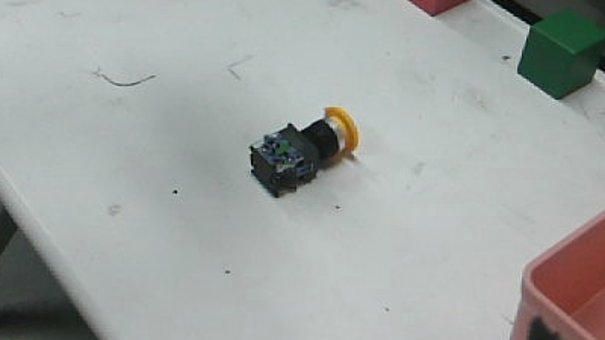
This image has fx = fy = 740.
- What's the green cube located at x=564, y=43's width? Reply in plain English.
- Approximately 0.064 meters.
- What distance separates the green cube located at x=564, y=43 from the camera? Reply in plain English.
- I'd estimate 0.612 meters.
